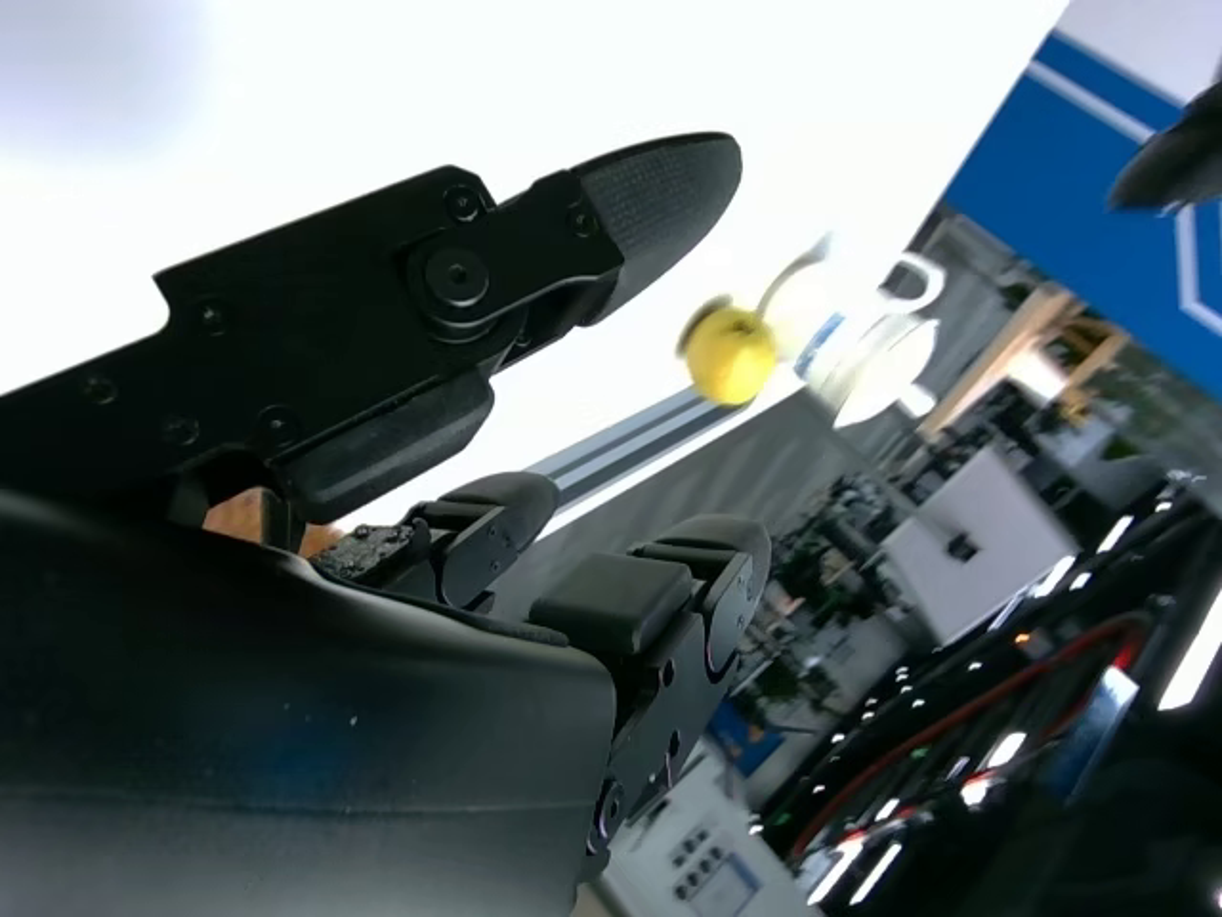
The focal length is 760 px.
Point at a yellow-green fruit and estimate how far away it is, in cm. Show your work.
Position in the image: (728, 342)
Endpoints: (715, 308), (747, 400)
Size in the image = √((747 - 715)² + (400 - 308)²) = 97 px
Physical size ≈ 6.2 cm
Depth = focal length × physical size / size in the image = 760 × 6.2 / 97 = 48.6 cm
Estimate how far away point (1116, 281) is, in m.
1.034
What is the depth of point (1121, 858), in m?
3.150
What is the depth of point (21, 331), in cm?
20.8
